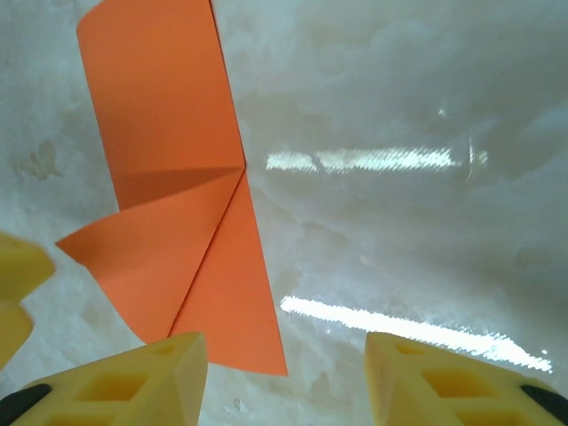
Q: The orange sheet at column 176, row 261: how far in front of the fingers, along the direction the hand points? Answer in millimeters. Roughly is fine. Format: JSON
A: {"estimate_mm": 85}
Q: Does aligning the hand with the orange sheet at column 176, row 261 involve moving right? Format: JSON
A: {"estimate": false}
